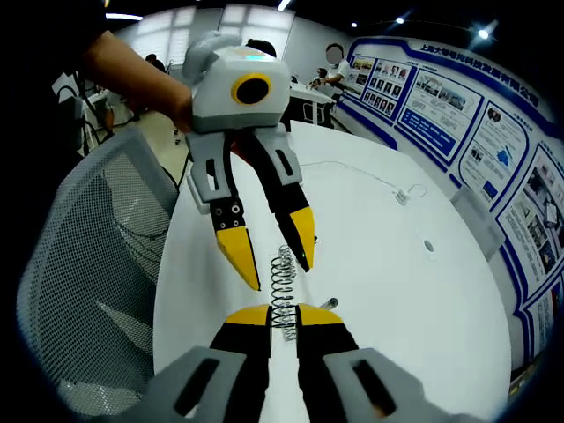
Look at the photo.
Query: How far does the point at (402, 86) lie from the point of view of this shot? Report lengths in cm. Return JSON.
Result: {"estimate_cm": 189.7}
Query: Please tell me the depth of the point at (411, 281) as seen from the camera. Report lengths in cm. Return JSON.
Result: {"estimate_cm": 30.0}
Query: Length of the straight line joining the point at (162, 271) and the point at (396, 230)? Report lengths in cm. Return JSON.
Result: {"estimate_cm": 48.3}
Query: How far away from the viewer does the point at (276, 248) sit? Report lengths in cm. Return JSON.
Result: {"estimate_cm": 28.7}
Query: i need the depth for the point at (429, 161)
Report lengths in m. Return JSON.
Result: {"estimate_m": 1.771}
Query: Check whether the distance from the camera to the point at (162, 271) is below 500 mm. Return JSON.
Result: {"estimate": true}
